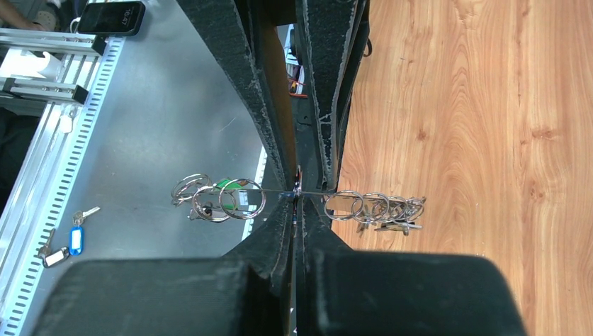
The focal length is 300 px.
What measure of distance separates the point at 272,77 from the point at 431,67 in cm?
46.9

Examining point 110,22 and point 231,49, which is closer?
point 231,49

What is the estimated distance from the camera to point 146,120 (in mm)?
554

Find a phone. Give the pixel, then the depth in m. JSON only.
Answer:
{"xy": [110, 15], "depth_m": 0.617}

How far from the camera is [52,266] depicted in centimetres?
50.8

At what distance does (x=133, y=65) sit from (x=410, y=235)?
0.590 m

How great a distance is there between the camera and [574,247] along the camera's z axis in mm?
397

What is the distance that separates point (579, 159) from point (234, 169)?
50.2cm

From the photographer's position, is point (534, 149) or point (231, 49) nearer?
point (231, 49)

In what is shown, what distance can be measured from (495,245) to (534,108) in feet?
0.702

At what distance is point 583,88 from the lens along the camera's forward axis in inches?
17.56

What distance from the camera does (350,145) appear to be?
0.481 m

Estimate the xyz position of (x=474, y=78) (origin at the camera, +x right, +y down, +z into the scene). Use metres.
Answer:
(0.280, -0.141, 0.477)

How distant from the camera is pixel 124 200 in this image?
20.46 inches

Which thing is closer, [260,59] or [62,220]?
[260,59]

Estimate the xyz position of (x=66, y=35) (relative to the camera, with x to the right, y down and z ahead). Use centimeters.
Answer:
(-47.2, -27.2, 61.2)

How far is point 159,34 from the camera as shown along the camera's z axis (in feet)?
1.976

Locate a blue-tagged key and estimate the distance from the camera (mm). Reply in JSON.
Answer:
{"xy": [75, 239], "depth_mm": 506}

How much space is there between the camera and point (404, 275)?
1.30 inches

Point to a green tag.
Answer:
[227,184]
